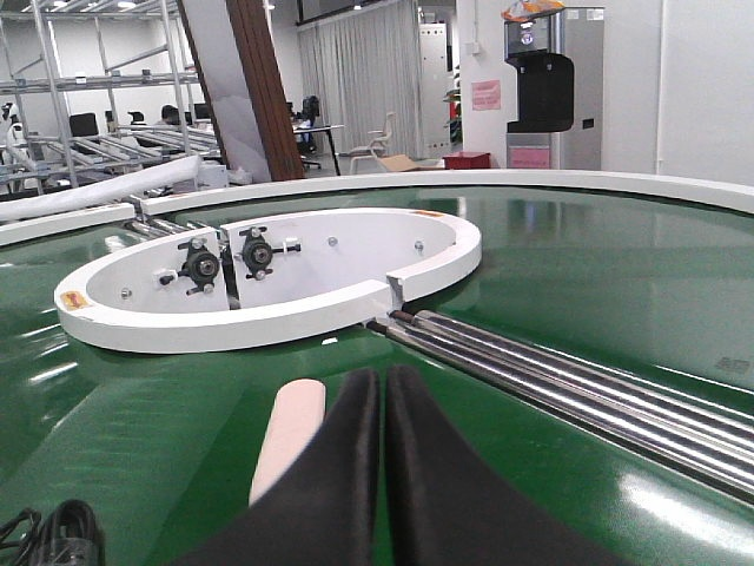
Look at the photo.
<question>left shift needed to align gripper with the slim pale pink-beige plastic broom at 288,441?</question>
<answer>yes</answer>
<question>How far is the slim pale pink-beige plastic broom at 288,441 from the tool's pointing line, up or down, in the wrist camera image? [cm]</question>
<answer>down: 16.8 cm</answer>
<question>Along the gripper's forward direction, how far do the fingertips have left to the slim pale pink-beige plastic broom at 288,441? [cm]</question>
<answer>20.3 cm</answer>
